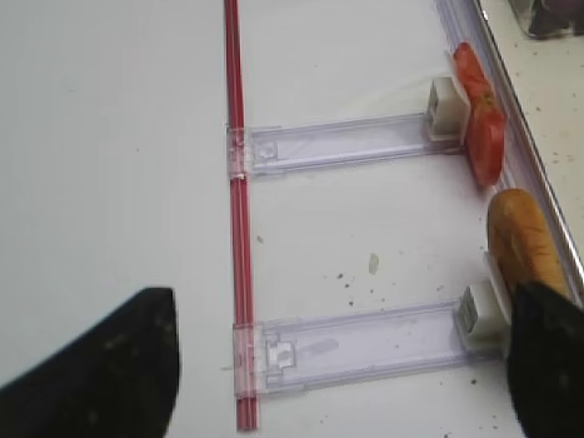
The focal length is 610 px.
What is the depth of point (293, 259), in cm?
36.4
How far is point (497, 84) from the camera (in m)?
0.433
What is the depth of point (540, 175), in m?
0.374
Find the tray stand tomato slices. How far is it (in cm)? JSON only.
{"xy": [480, 120], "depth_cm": 35.8}
